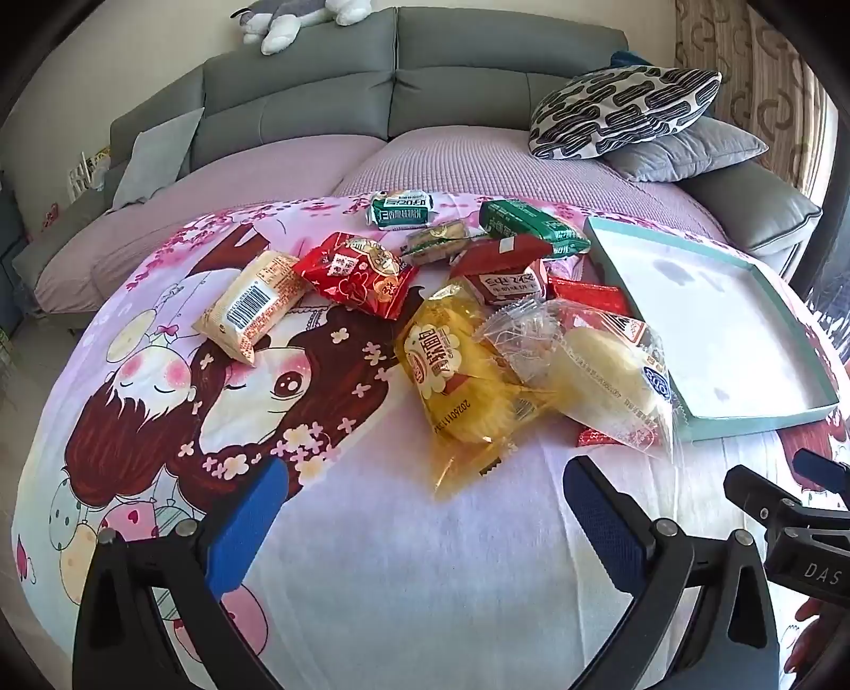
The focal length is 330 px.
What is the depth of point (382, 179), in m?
0.44
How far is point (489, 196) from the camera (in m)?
0.40
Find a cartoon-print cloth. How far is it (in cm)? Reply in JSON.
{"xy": [373, 585], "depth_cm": 12.1}
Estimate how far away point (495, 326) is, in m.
0.14
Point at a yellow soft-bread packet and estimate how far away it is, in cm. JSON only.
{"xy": [476, 401], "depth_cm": 13.5}
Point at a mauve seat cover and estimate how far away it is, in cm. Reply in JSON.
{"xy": [293, 169], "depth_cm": 55.7}
